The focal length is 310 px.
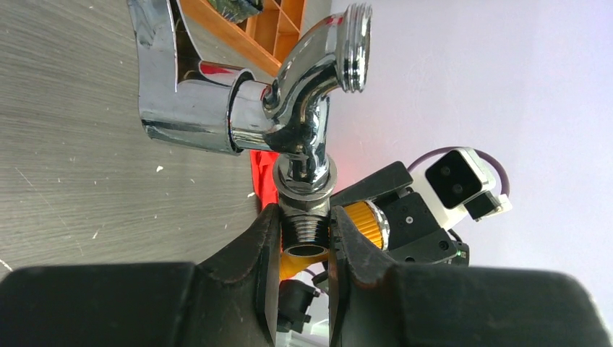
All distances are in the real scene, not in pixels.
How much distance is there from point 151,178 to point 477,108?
2.359 ft

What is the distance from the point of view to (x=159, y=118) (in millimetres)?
108

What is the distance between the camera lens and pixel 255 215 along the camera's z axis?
63.7cm

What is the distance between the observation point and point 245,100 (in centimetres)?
10.5

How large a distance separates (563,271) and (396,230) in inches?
26.58

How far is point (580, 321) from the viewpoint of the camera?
3.1cm

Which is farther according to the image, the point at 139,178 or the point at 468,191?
the point at 139,178

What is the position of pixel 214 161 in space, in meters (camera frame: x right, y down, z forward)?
(-0.145, -0.022, 0.494)

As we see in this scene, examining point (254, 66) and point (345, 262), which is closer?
point (345, 262)

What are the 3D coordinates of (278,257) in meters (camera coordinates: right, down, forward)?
(-0.012, 0.035, 0.132)

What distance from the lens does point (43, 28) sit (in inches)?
10.39

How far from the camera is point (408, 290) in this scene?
0.04 meters

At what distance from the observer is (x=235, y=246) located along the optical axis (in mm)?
94

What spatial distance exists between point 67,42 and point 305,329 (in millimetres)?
508

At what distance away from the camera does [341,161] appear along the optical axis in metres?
0.86

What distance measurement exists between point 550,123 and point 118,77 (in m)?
0.83

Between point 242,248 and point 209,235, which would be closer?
point 242,248

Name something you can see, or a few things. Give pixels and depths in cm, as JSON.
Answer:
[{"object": "silver faucet", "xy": [289, 123], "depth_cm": 10.0}]
